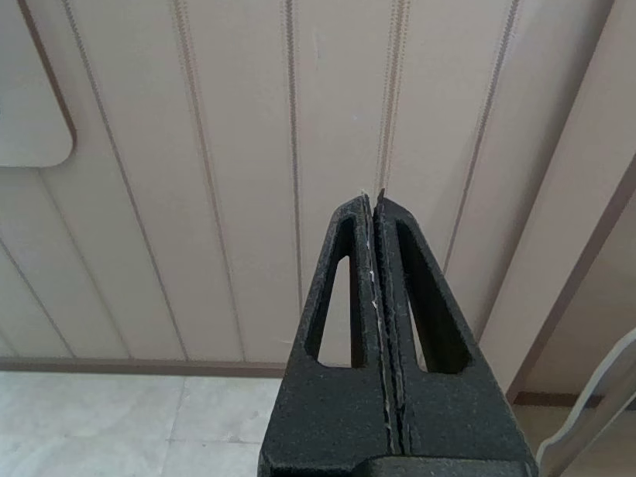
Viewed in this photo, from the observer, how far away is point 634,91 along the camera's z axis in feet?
1.34

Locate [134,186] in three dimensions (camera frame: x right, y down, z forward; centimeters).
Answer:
(-24.2, -6.9, 66.5)

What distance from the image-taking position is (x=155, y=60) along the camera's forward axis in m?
0.54

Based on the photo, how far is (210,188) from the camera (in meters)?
0.66

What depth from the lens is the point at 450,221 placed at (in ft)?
2.24

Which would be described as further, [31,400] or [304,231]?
[31,400]

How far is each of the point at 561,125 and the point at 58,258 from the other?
722 millimetres

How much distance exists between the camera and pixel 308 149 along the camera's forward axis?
0.61 m

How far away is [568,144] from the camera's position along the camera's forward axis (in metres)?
0.54

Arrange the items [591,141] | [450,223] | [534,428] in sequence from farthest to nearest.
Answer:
[534,428] → [450,223] → [591,141]

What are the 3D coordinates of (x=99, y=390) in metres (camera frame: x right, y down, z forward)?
(-0.465, 0.323, 1.075)

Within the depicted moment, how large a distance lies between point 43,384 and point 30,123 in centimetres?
69.3

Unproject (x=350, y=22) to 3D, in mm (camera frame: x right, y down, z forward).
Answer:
(33, -220, 505)

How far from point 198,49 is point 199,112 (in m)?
0.08

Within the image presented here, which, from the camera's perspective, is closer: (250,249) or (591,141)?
(591,141)

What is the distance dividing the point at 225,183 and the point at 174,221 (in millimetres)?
106

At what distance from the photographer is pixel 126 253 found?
29.73 inches

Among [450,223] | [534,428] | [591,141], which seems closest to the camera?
[591,141]

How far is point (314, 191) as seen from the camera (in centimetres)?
65.7

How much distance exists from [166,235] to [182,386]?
19.11 inches

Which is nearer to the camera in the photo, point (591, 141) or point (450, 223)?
point (591, 141)

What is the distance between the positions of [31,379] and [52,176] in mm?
618

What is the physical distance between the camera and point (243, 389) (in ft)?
3.53
